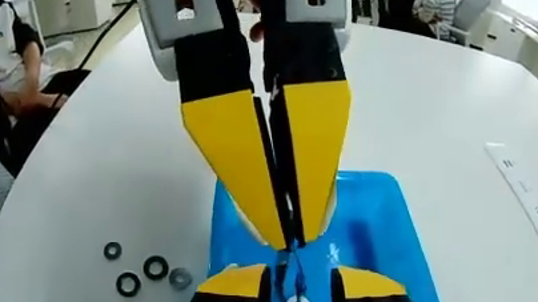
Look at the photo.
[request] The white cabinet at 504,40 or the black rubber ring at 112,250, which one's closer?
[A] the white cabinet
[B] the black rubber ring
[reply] B
